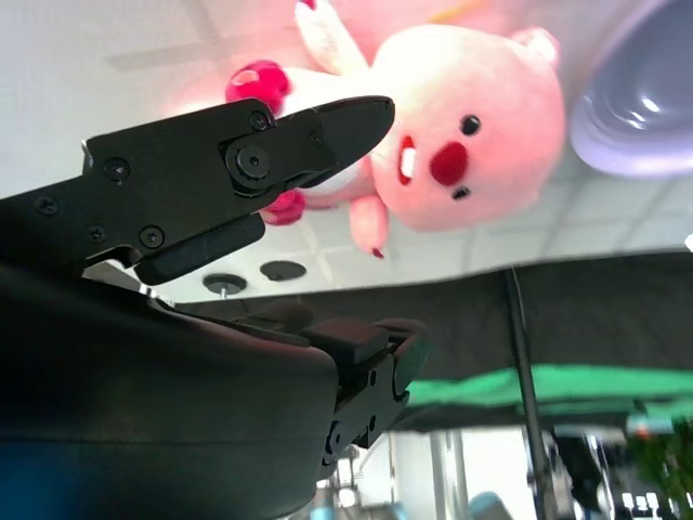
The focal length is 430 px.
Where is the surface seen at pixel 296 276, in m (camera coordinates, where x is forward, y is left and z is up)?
(0.559, 0.070, -0.018)

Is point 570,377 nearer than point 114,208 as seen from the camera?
No

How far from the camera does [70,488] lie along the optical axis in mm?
53

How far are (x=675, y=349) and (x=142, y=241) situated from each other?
37.42 inches

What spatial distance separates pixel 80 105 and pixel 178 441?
0.986 feet

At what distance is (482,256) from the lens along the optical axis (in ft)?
1.821

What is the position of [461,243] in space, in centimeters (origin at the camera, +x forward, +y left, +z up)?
(51.6, -13.5, 2.4)

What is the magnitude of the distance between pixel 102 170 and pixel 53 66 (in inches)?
10.21

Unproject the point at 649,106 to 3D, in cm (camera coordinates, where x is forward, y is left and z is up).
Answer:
(30.3, -21.5, 11.2)

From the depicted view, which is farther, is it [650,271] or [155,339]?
[650,271]

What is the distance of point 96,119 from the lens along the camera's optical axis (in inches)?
11.59

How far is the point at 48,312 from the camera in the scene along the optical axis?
0.171 feet

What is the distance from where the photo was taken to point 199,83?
27.3 centimetres

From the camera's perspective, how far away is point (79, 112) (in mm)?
288

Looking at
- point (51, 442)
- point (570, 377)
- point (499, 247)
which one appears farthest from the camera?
point (570, 377)

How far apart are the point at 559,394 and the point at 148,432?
1010 mm

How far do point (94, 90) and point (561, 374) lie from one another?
31.58 inches

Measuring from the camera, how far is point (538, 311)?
792mm

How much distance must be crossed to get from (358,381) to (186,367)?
0.058m

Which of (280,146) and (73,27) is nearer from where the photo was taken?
(280,146)

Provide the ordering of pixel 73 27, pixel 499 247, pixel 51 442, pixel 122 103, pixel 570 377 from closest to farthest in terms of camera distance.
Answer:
1. pixel 51 442
2. pixel 73 27
3. pixel 122 103
4. pixel 499 247
5. pixel 570 377

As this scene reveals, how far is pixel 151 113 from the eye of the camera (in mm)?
293

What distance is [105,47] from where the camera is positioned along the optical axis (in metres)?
0.246
